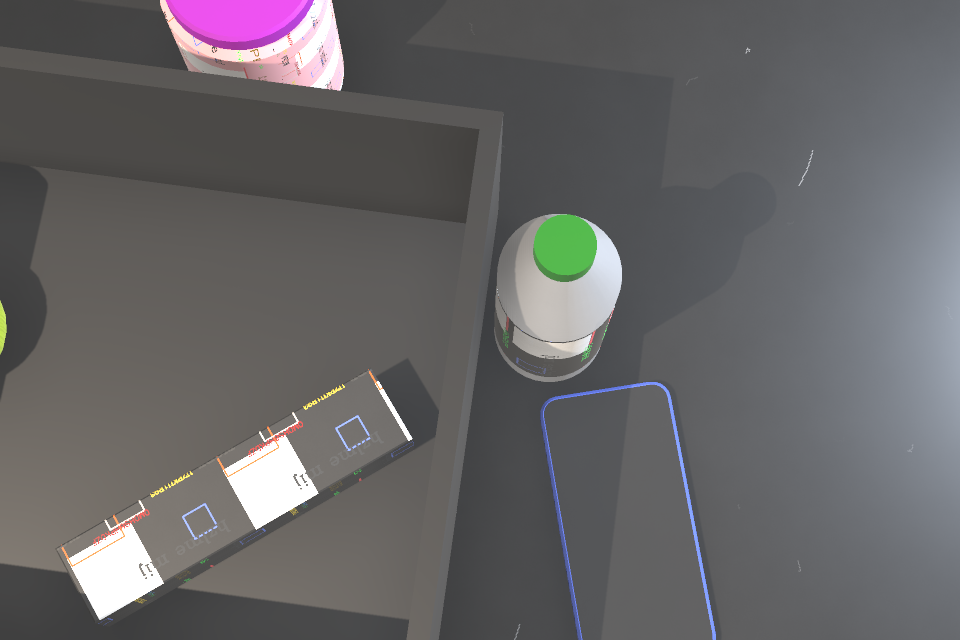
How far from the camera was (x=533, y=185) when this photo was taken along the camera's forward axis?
100.2 centimetres

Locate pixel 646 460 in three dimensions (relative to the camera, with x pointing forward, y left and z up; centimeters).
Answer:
(95.7, -9.3, -7.9)

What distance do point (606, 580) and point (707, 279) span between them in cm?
18.5

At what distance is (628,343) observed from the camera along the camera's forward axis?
98.1 cm

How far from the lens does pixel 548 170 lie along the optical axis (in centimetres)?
100.4

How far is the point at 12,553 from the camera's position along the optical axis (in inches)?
37.36

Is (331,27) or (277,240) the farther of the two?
(277,240)

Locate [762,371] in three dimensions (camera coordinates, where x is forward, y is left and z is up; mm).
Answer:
(977, -162, -30)

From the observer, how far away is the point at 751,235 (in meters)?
1.00

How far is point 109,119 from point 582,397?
30.1 centimetres

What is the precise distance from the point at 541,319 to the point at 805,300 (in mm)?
211

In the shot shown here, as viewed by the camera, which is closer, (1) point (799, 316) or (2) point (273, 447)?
(2) point (273, 447)

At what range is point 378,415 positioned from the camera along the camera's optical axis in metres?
0.93

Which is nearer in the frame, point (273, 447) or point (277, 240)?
point (273, 447)

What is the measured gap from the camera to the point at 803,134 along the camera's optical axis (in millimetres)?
1010

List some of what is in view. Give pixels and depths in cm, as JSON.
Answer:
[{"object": "bottle", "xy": [555, 296], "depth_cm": 83.2}]

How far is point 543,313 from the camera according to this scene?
844 mm

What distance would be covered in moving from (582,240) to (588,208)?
19.3 cm
